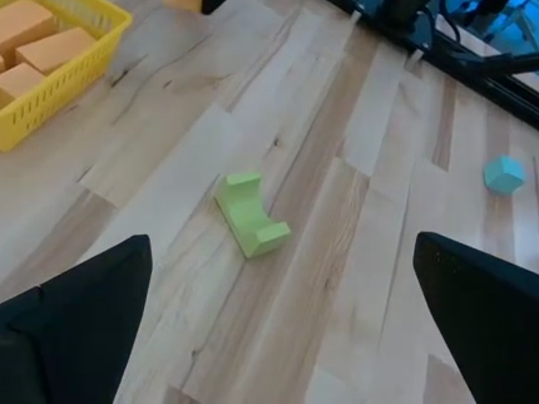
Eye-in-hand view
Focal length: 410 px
If the column index for the light blue cube located at 505,178 were accidentally copied from the light green block located at 260,235, would it be too small or too large, with columns numbered left to right?
=> Too small.
Keeping the light green block located at 260,235 visible while masking the light blue cube located at 505,178, from which side of the image should a card slide in: right or left?
=> Right.
